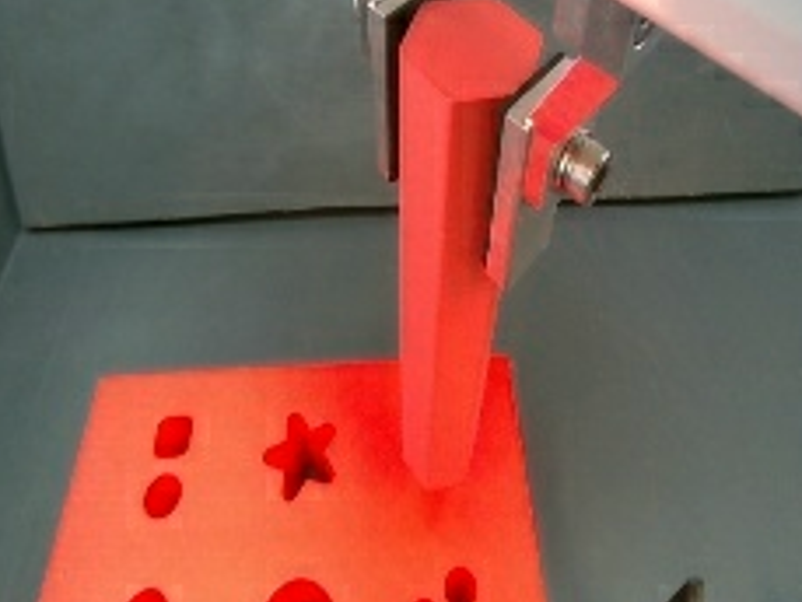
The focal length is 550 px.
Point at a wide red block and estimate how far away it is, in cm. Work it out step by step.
Location: (295, 505)
Endpoints: (54, 556), (537, 556)
Size in pixels = 537 - 54 = 483 px
Real size ~ 22.7 cm
Depth = focal length * real size / size in pixels = 550 * 22.7 / 483 = 25.8 cm
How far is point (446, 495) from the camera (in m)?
0.273
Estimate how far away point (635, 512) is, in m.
0.321
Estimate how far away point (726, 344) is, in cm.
38.1
